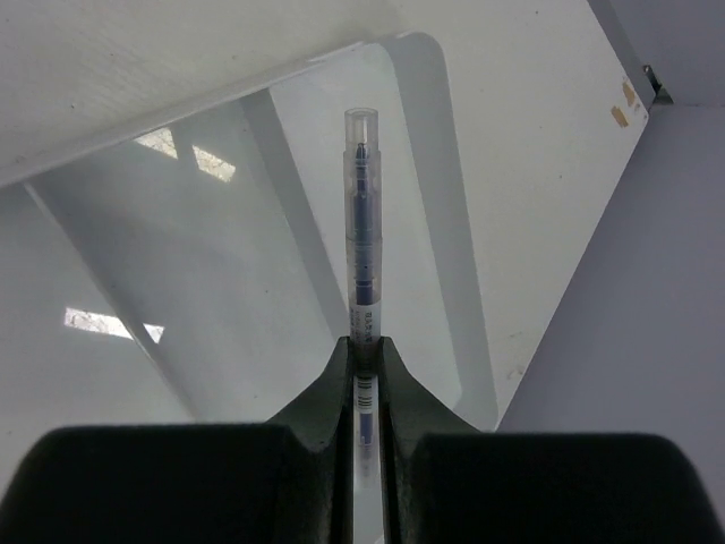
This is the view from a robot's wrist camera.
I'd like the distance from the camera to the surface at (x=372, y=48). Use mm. Approximately 203 mm.
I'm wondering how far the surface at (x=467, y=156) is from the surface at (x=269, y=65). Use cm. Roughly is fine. Approximately 13 cm.
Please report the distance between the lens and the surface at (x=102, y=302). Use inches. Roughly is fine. Approximately 7 in.
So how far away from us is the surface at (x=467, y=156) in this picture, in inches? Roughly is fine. Approximately 10 in.
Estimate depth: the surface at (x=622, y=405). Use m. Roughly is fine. Approximately 0.37 m.
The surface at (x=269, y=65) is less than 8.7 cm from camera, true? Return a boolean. False
